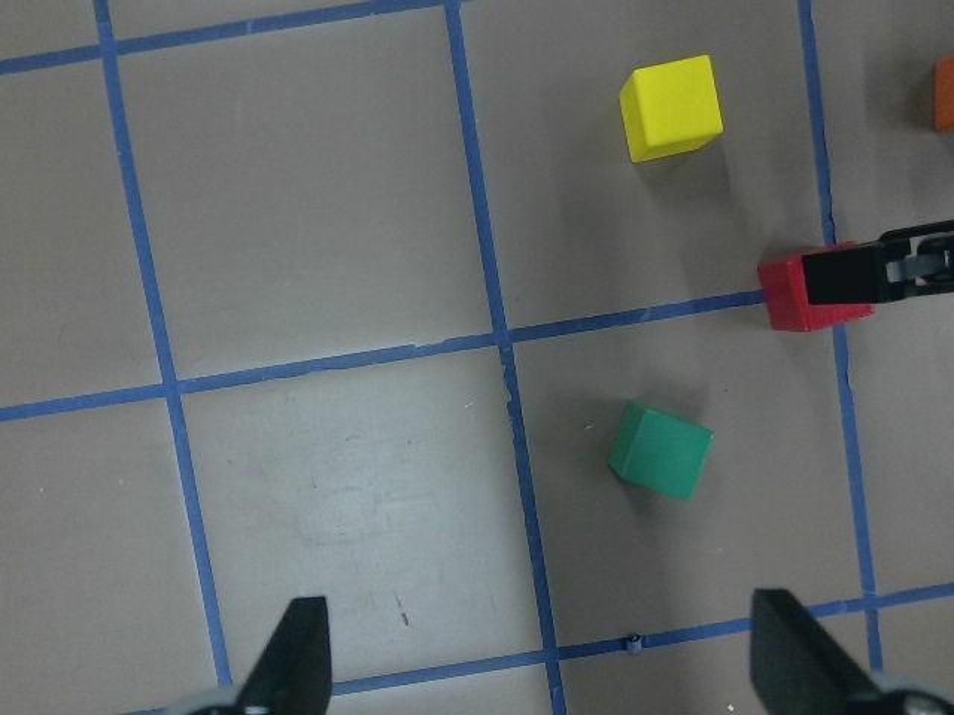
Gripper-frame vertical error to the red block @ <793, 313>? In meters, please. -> Up by 0.054 meters
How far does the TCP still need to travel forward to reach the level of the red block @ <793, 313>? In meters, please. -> 0.303 meters
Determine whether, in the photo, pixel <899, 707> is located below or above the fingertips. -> Below
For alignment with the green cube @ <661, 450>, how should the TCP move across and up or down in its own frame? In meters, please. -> Right by 0.101 meters; down by 0.033 meters
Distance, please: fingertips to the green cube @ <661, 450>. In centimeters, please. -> 30.4 centimeters
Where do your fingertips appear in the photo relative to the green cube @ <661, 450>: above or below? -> Below
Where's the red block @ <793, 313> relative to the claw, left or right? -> Right
